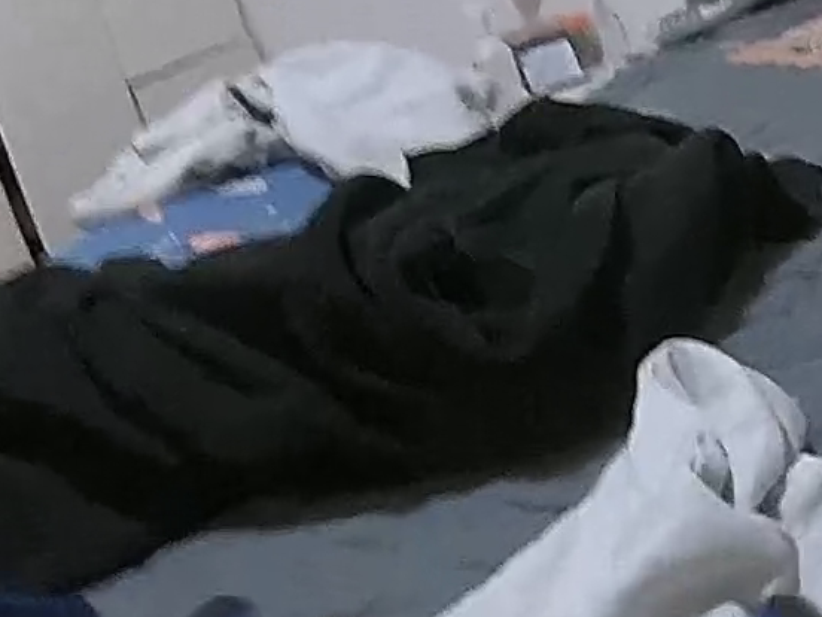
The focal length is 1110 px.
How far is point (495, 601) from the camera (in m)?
0.383
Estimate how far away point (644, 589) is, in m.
0.308
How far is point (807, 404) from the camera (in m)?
0.502
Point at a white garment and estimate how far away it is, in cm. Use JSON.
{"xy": [341, 105], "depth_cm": 128.0}
